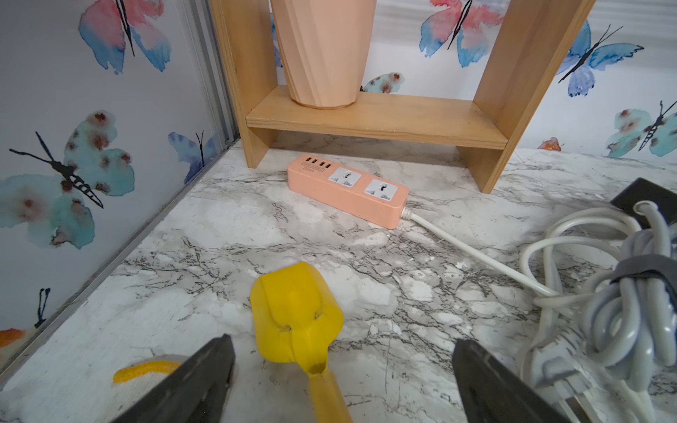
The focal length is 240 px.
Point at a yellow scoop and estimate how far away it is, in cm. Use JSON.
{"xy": [297, 312], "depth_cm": 18.0}
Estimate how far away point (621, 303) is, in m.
0.157
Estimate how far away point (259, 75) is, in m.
0.341
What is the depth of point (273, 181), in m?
0.339
